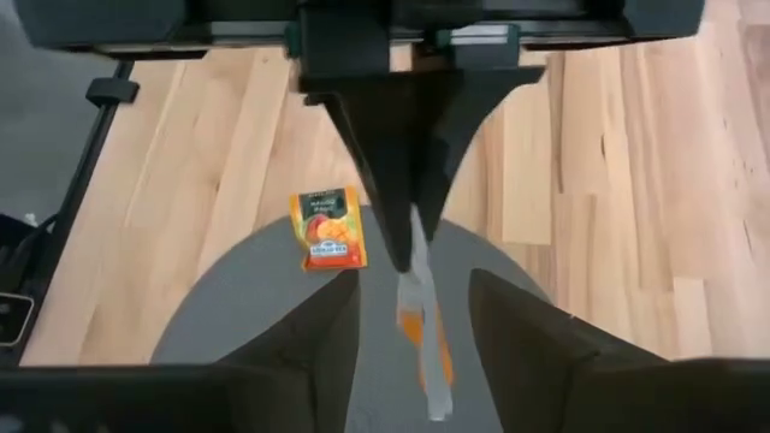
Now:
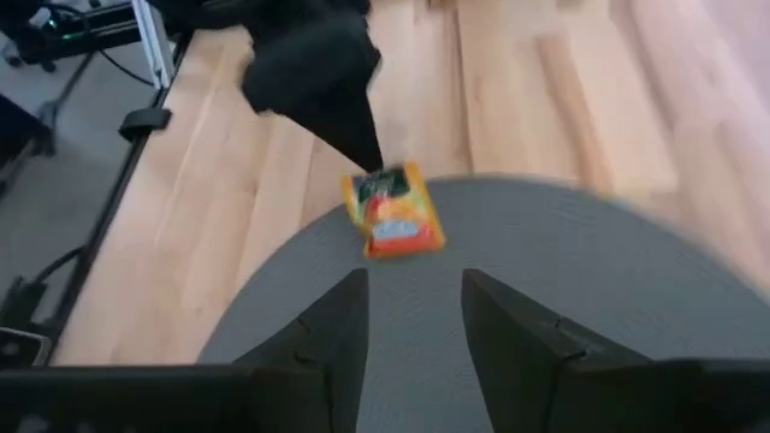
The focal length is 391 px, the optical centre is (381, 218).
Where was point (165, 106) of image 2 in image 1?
[131, 78]
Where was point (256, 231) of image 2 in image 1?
[216, 226]
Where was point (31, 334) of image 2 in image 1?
[20, 296]
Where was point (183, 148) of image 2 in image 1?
[151, 128]
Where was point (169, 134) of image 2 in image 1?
[137, 108]
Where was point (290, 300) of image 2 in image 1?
[240, 292]
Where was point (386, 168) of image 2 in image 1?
[329, 190]
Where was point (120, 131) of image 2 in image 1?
[88, 97]
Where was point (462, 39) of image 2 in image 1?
hidden
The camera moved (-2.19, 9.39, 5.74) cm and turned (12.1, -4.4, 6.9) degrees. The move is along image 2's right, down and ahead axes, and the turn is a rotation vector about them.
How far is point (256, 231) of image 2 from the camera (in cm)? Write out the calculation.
Same point in image 1: (216, 226)
Lens distortion: small
Corrected for the turn = (216, 226) rotated by (-12.1, 4.4, -6.9) degrees = (253, 327)
Parallax in y = 327 − 231 = 96 px
Pixels from centre = 327 − 218 = 109 px
Depth = (focal length × move down − pixels from centre × move ahead) ÷ parallax = (391 × 9.39 − 109 × 5.74) ÷ 96 = (3671.49 − 625.66) ÷ 96 = 3045.83 ÷ 96 = 31.7 cm
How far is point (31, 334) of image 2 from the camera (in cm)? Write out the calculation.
Same point in image 1: (20, 296)
Lens distortion: small
Corrected for the turn = (20, 296) rotated by (-12.1, 4.4, -6.9) degrees = (64, 421)
Parallax in y = 421 − 334 = 87 px
Pixels from centre = 421 − 218 = 203 px
Depth = (focal length × move down − pixels from centre × move ahead) ÷ parallax = (391 × 9.39 − 203 × 5.74) ÷ 87 = (3671.49 − 1165.22) ÷ 87 = 2506.27 ÷ 87 = 28.8 cm
